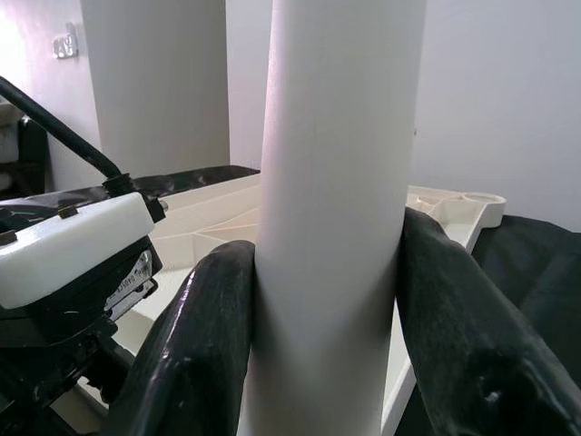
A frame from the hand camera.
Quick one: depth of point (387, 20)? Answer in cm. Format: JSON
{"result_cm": 7.0}

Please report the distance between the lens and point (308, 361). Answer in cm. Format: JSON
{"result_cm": 7.8}

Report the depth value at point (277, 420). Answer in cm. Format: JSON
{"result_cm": 8.3}

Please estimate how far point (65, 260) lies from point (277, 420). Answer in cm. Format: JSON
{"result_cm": 6.8}

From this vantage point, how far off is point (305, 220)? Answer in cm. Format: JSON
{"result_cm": 7.5}

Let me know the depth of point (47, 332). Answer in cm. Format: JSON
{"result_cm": 9.4}

